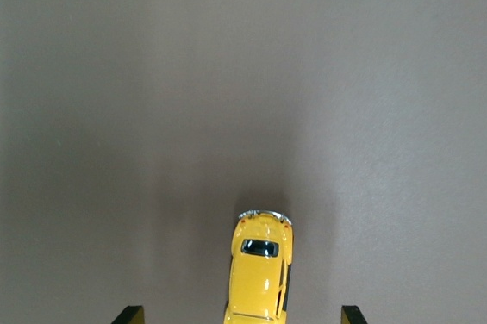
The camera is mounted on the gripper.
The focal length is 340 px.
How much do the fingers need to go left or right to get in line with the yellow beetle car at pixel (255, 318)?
right by 0.4 cm
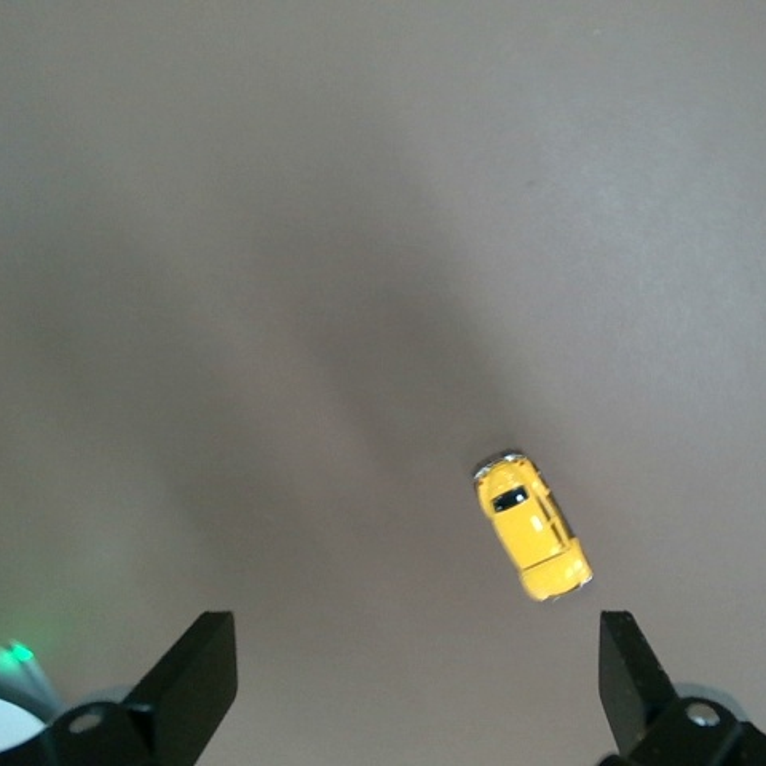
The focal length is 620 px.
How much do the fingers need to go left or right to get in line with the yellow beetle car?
right by 4.8 cm
